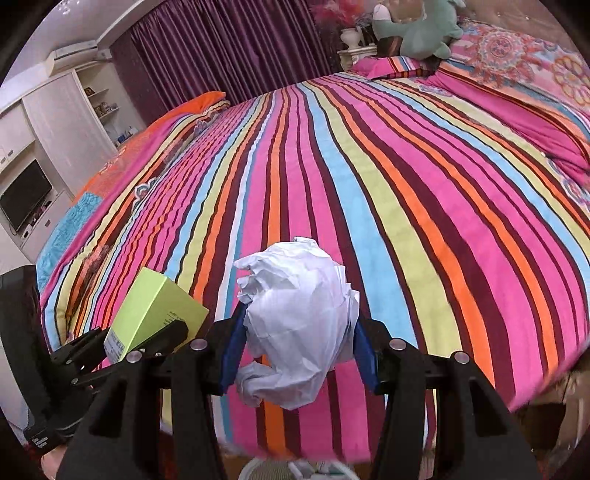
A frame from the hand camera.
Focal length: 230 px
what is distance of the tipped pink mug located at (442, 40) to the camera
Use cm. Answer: tipped pink mug not found
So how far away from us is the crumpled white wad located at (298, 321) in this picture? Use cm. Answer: 8.4
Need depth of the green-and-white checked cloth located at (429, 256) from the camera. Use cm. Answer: not in this picture
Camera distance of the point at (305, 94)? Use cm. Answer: 80.2
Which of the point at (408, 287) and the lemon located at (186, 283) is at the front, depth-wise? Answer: no lemon visible
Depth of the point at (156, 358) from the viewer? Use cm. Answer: 6.7
